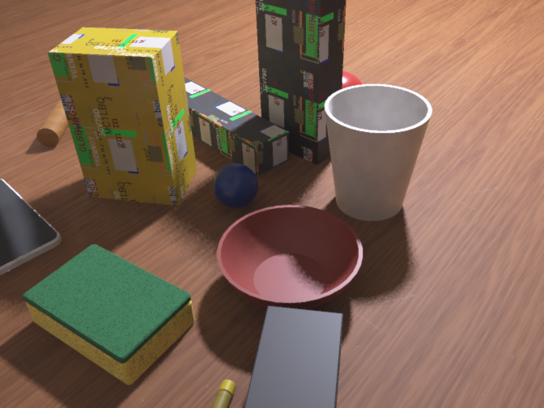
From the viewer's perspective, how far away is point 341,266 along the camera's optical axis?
44.0cm

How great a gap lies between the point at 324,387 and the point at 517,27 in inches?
30.93

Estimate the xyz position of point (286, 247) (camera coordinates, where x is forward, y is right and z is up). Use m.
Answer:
(0.470, 0.012, -0.037)

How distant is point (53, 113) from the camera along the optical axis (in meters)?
0.647

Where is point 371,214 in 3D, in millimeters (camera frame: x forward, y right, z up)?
(501, 91, -10)

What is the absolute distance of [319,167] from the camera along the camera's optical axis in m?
0.582

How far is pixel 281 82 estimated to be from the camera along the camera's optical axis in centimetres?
56.2

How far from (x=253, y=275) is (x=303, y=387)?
0.145m

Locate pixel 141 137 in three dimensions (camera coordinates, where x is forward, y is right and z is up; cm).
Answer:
(49.3, -11.8, 6.0)

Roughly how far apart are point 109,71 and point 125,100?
2.8 centimetres

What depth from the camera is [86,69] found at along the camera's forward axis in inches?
18.20

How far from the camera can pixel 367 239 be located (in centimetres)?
48.6

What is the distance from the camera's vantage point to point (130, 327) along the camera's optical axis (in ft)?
1.230

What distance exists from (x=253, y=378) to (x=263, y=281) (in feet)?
0.421

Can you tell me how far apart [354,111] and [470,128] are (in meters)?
0.196

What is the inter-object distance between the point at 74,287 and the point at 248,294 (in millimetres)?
132

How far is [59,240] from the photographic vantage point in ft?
1.615

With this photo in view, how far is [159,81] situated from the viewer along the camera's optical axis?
46.4cm
